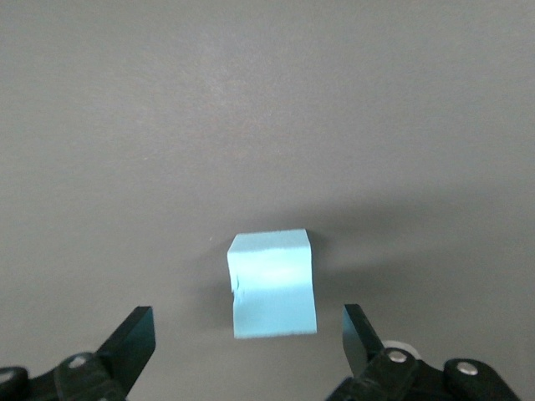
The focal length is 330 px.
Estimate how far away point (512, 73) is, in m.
0.251
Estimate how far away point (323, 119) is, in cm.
26.0
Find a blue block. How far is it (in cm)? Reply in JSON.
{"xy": [270, 263], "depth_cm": 21.0}
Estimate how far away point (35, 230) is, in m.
0.277
